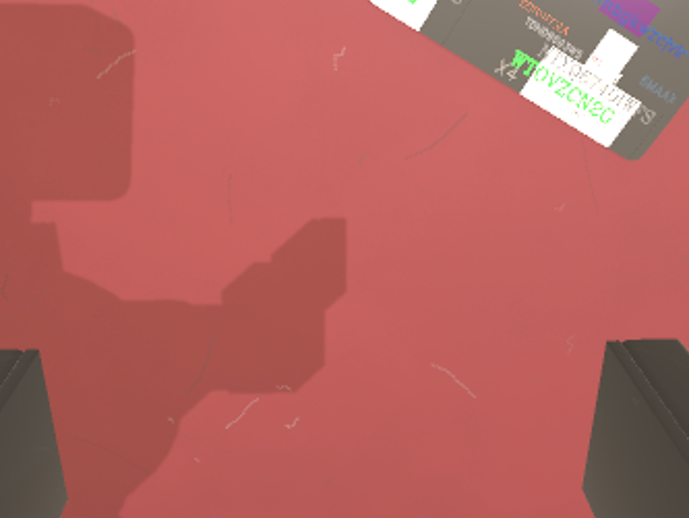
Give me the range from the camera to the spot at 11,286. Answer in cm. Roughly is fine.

20 cm.

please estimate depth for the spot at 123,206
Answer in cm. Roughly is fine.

19 cm.

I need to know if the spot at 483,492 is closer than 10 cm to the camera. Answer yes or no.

No.

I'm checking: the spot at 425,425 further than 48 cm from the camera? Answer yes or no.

No.

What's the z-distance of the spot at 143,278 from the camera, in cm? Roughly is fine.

20 cm.

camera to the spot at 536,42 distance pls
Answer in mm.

179 mm.

